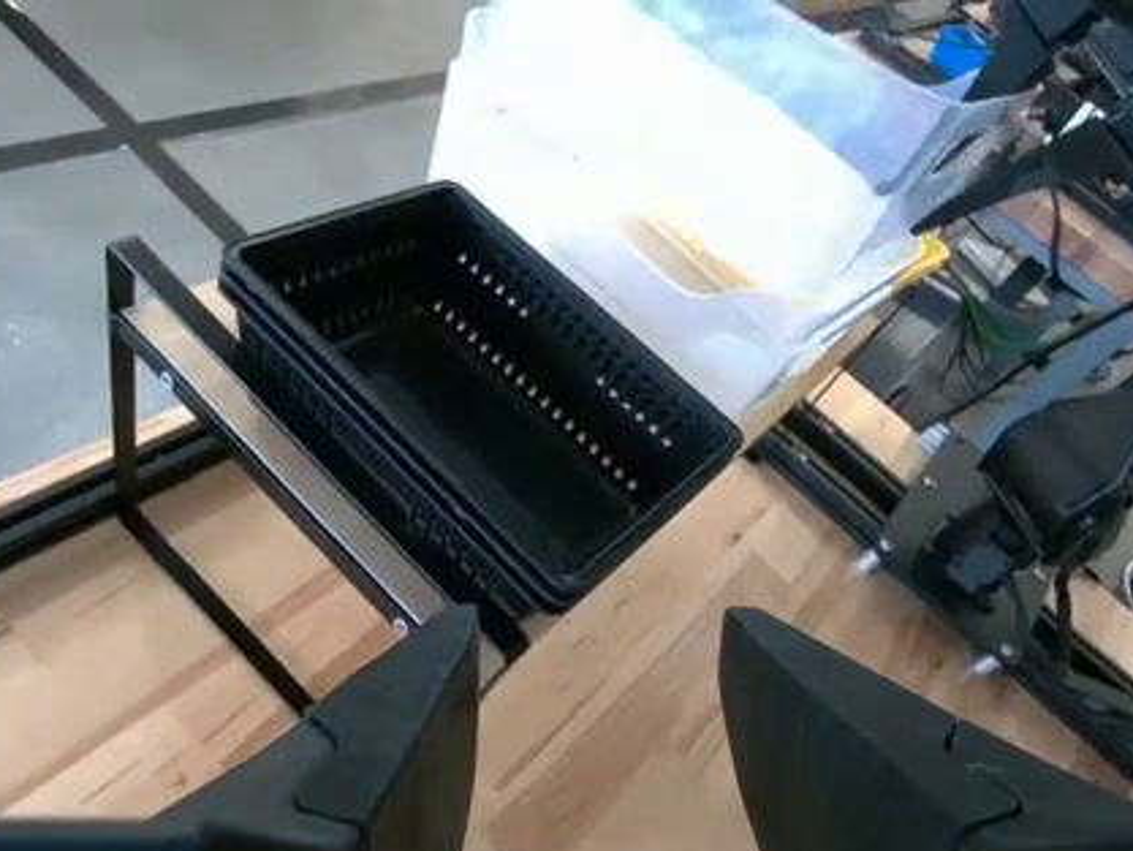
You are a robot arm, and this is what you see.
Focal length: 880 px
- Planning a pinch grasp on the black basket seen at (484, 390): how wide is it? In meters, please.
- ~0.160 m.
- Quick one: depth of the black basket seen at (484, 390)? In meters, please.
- ~0.359 m.
